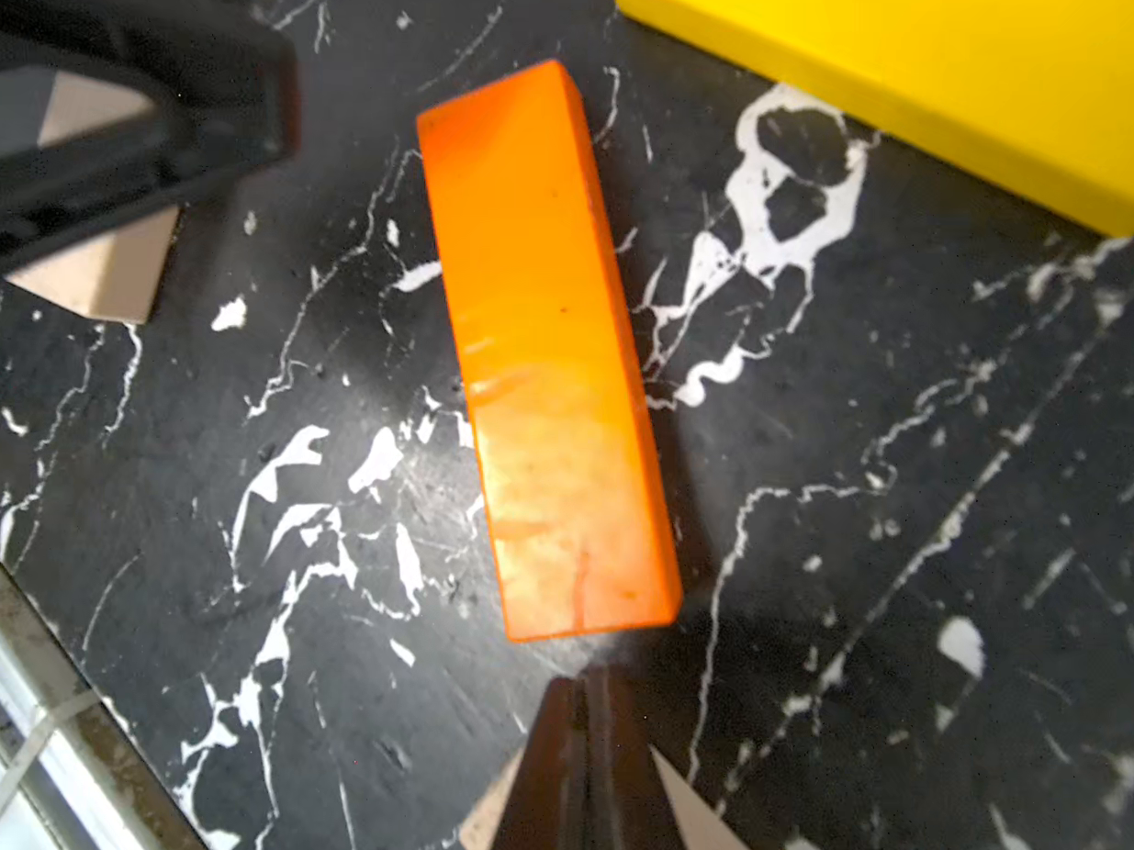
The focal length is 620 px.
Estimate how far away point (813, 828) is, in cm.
10.1
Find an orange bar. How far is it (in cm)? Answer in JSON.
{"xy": [522, 230], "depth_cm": 10.4}
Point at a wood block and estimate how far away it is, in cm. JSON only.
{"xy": [1061, 51], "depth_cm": 8.5}
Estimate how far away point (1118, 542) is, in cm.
9.2
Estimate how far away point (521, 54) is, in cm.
12.3
